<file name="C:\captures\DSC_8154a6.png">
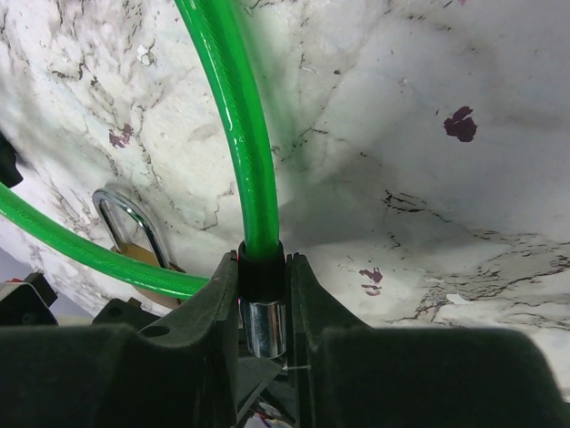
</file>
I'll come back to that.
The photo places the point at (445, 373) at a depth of 3 cm.
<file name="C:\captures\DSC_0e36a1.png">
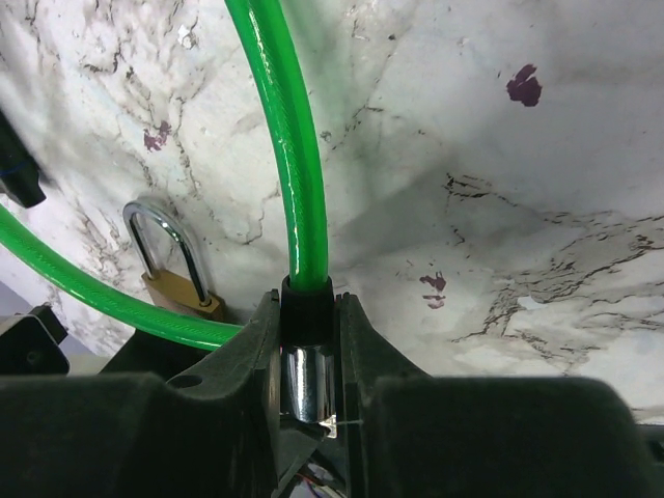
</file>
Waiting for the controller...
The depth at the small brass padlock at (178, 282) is 26 cm.
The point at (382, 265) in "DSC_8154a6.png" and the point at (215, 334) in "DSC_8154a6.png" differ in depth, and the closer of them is the point at (215, 334) in "DSC_8154a6.png".
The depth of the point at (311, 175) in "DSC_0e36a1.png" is 12 cm.
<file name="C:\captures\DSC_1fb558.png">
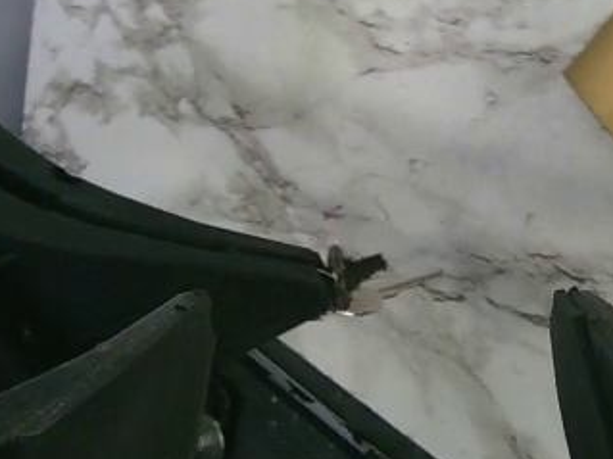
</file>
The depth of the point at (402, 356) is 33 cm.
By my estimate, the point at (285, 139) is 38 cm from the camera.
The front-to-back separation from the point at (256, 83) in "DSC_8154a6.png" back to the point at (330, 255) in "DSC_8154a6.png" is 5 cm.
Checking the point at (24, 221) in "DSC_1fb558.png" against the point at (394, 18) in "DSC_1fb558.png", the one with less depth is the point at (24, 221) in "DSC_1fb558.png".
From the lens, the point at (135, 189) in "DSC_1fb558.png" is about 50 cm away.
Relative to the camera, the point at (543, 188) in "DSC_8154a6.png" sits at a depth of 9 cm.
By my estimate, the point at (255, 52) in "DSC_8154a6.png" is 10 cm from the camera.
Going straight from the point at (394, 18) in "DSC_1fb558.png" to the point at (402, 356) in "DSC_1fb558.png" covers 15 cm.
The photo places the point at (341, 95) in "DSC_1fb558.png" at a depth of 34 cm.
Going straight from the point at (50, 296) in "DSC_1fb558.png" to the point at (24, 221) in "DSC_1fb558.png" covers 2 cm.
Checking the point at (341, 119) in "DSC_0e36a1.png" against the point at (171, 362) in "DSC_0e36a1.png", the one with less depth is the point at (341, 119) in "DSC_0e36a1.png".
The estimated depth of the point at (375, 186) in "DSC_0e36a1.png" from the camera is 14 cm.
